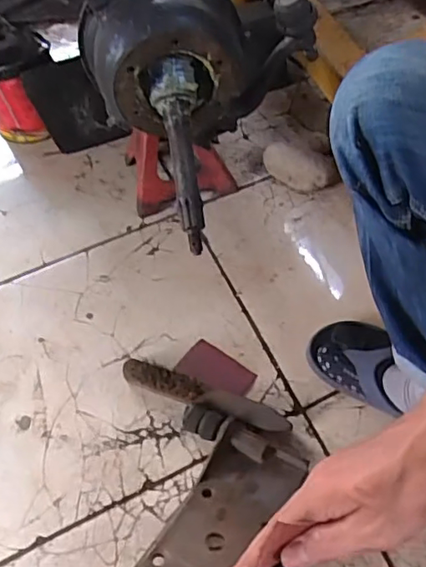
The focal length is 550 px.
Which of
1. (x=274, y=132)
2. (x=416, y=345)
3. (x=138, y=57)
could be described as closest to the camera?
(x=416, y=345)

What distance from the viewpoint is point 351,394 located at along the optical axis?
70.1 cm

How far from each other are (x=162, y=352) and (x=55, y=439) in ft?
0.557

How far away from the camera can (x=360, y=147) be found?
387 mm

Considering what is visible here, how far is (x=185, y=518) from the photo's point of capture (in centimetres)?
62.9

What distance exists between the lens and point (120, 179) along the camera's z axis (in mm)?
1005

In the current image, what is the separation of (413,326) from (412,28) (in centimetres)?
90.7

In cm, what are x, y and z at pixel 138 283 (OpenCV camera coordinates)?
(-11.2, -0.2, 87.7)

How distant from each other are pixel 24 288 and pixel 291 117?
56.4 cm

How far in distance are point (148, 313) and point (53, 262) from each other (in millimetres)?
194

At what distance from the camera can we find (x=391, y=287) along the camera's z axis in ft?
1.633

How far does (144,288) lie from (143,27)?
404 mm

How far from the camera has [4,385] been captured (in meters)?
0.806

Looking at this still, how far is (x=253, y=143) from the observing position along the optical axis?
3.364 ft

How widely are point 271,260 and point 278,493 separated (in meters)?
0.349

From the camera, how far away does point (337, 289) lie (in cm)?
80.3

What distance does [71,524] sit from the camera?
68.4 centimetres

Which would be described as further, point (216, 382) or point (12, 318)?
point (12, 318)

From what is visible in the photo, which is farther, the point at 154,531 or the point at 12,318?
the point at 12,318

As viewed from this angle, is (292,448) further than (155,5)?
Yes

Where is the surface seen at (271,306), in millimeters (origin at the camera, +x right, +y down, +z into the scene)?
(88, 32, 809)

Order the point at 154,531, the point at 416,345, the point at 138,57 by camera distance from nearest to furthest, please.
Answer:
the point at 416,345 → the point at 138,57 → the point at 154,531

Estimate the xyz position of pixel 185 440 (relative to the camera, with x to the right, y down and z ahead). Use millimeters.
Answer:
(-32, 196, 719)
